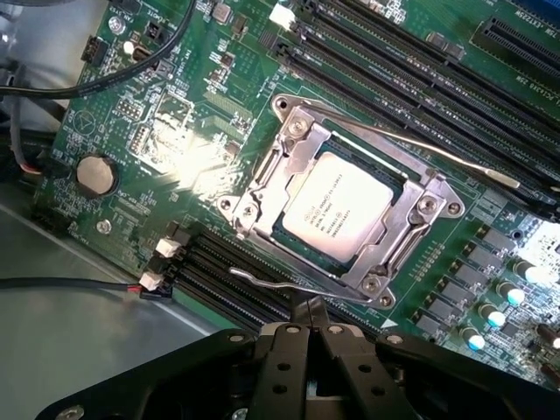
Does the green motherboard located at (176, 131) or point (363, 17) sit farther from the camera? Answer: Farther: the green motherboard located at (176, 131)
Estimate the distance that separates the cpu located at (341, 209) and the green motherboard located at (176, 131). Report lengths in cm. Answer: About 9.0 cm.
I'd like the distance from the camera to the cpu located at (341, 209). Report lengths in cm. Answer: The camera is 16.0 cm from the cpu located at (341, 209).
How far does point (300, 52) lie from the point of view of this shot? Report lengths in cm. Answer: Close to 15.3 cm.
